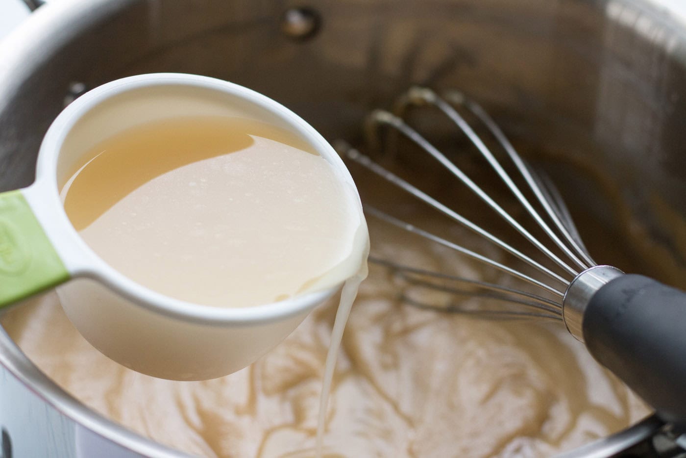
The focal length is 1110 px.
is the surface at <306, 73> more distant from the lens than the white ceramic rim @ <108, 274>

Yes.

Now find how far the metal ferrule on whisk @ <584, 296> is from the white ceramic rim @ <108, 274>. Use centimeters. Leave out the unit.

14

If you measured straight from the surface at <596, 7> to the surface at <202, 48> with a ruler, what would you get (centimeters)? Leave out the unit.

17

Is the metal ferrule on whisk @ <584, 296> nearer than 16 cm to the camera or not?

No.

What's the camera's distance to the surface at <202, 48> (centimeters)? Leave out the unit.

47

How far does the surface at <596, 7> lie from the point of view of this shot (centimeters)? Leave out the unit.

46

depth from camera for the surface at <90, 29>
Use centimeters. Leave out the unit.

42

